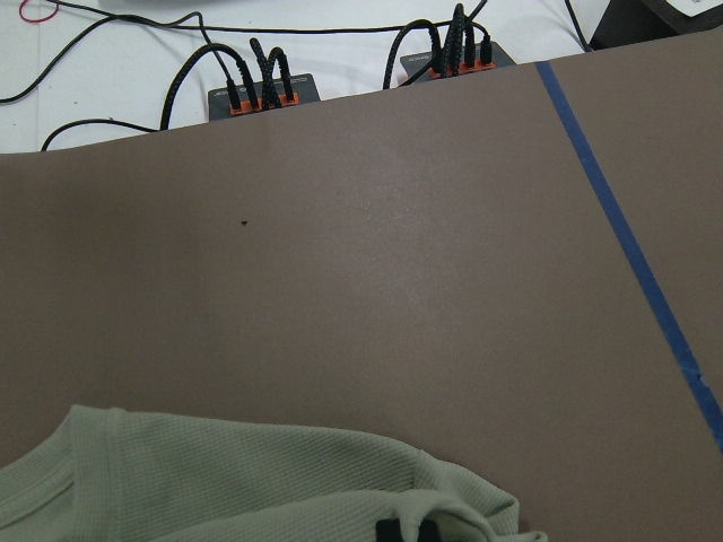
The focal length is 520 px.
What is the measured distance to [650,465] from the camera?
0.254 m

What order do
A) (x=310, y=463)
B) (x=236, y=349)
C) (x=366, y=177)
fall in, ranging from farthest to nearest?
1. (x=366, y=177)
2. (x=236, y=349)
3. (x=310, y=463)

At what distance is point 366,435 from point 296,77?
0.330m

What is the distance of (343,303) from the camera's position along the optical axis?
28.7cm

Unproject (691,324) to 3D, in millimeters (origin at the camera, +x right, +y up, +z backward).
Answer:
(180, -30, -285)

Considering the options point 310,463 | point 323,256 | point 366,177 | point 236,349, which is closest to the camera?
point 310,463

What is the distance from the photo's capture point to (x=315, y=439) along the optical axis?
0.256m

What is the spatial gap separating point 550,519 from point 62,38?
0.582 m

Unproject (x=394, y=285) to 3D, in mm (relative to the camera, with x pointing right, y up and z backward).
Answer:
(18, -9, -292)

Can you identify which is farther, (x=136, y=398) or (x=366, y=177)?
(x=366, y=177)

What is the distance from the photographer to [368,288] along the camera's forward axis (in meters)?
0.291

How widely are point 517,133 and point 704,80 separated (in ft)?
0.469

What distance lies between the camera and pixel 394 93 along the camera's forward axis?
35.0 centimetres

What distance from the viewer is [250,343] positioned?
27.7 cm

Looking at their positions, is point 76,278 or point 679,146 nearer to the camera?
point 76,278

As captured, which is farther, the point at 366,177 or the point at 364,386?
the point at 366,177

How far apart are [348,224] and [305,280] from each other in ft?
0.142

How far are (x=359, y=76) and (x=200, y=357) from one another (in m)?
0.325

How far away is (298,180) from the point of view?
32.0 cm

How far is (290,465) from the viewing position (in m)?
0.252

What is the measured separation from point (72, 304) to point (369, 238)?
6.61 inches

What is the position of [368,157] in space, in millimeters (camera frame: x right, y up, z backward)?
(4, 70, -328)

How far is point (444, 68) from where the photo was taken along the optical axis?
0.428 metres
